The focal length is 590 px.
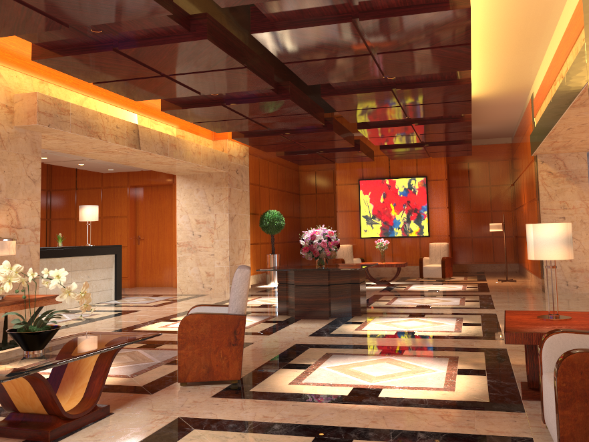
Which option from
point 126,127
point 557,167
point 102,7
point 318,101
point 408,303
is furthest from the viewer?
point 318,101

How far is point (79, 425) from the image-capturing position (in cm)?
401

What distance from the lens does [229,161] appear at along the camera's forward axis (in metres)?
13.6

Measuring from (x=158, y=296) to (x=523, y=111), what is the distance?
9517mm

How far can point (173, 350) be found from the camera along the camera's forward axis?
6.67 meters

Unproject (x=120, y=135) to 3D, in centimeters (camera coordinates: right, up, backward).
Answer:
(-276, 135, -941)

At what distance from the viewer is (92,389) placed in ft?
13.9

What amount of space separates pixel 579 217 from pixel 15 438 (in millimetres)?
10546

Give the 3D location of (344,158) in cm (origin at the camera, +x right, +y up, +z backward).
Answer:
(135, 167, -1571)

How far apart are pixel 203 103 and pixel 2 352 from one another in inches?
230

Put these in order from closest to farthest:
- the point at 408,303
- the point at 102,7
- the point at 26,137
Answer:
the point at 102,7, the point at 26,137, the point at 408,303

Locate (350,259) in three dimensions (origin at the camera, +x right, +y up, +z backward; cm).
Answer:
(161, -109, -1692)

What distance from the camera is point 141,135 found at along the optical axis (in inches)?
394

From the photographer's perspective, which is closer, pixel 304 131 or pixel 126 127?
pixel 126 127

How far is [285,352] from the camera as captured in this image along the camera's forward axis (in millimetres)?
6389

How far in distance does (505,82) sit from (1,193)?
30.0ft

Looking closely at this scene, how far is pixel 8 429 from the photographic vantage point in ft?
12.7

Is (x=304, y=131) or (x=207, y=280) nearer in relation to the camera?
(x=304, y=131)

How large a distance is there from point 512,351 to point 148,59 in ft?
16.6

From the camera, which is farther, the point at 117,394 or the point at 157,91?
the point at 157,91

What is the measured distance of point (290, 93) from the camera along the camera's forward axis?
8846mm

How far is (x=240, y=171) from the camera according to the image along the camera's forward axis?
46.7ft

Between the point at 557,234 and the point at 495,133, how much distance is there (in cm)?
1402
